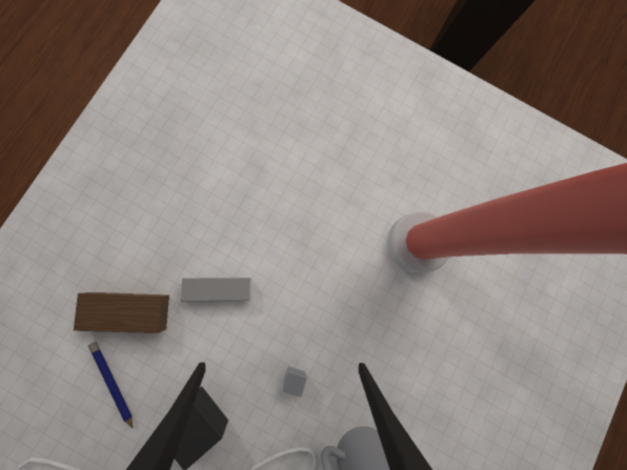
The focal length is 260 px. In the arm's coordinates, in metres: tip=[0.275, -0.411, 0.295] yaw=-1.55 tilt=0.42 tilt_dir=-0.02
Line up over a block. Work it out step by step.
Block: at (215, 289)
Where the gripper would land: (280, 306)
Gap right in the image ≈ -0.090 m
Gap up in the image ≈ 0.024 m
Image right, in the arm's axes = (cos(yaw), sin(yaw)) = (cos(-1.55), sin(-1.55)) = (0.021, -1.000)
Image up, in the arm's axes = (-sin(yaw), cos(yaw)) = (1.000, 0.021)
Move = gap right × image right + gap up × image up = -0.090 × (0.021, -1.000) + 0.024 × (1.000, 0.021) = (0.022, 0.091) m
Goal = tip + move = (0.275, -0.411) + (0.022, 0.091) = (0.297, -0.320) m
Distance to move = √(0.022² + 0.091²) = 0.094 m
Lined up before moving (within 0.02 m)? 0.094 ≥ 0.02, so no
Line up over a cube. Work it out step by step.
Cube: at (295, 382)
Where the gripper would land: (280, 306)
Gap right in the image ≈ 0.021 m
Gap up in the image ≈ -0.095 m
Image right, in the arm's axes = (cos(yaw), sin(yaw)) = (cos(-1.55), sin(-1.55)) = (0.021, -1.000)
Image up, in the arm's axes = (-sin(yaw), cos(yaw)) = (1.000, 0.021)
Move = gap right × image right + gap up × image up = 0.021 × (0.021, -1.000) + (-0.095) × (1.000, 0.021) = (-0.095, -0.023) m
Goal = tip + move = (0.275, -0.411) + (-0.095, -0.023) = (0.180, -0.434) m
Distance to move = √((-0.095)² + (-0.023)²) = 0.098 m
Lined up before moving (within 0.02 m)? 0.098 ≥ 0.02, so no
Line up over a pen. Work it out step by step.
Pen: at (110, 383)
Where the gripper would land: (280, 306)
Gap right in the image ≈ -0.225 m
Gap up in the image ≈ -0.102 m
Image right, in the arm's axes = (cos(yaw), sin(yaw)) = (cos(-1.55), sin(-1.55)) = (0.021, -1.000)
Image up, in the arm's axes = (-sin(yaw), cos(yaw)) = (1.000, 0.021)
Move = gap right × image right + gap up × image up = -0.225 × (0.021, -1.000) + (-0.102) × (1.000, 0.021) = (-0.107, 0.223) m
Goal = tip + move = (0.275, -0.411) + (-0.107, 0.223) = (0.168, -0.188) m
Distance to move = √((-0.107)² + 0.223²) = 0.247 m
Lined up before moving (within 0.02 m)? 0.247 ≥ 0.02, so no
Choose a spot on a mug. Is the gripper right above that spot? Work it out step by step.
Mug: at (358, 460)
Where the gripper would land: (280, 306)
Gap right in the image ≈ 0.096 m
Gap up in the image ≈ -0.174 m
Image right, in the arm's axes = (cos(yaw), sin(yaw)) = (cos(-1.55), sin(-1.55)) = (0.021, -1.000)
Image up, in the arm's axes = (-sin(yaw), cos(yaw)) = (1.000, 0.021)
Move = gap right × image right + gap up × image up = 0.096 × (0.021, -1.000) + (-0.174) × (1.000, 0.021) = (-0.172, -0.100) m
Goal = tip + move = (0.275, -0.411) + (-0.172, -0.100) = (0.103, -0.511) m
Distance to move = √((-0.172)² + (-0.100)²) = 0.199 m
Lined up (within 0.02 m)? 0.199 ≥ 0.02, so no
